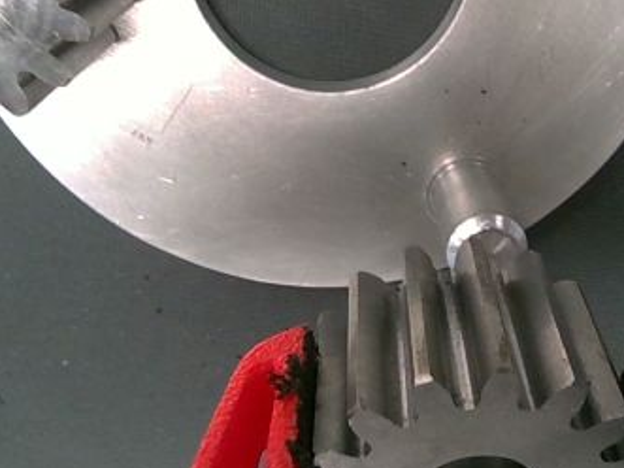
pixel <557, 178> depth from viewpoint:
6 inches.
nearer to lens (the plate at pixel <577, 6> / pixel <443, 325>):
Pixel <443, 325>.
the bare pin at pixel <477, 219> depth (from camera):
5 inches.
pixel <607, 174> depth from viewpoint:
6 inches.
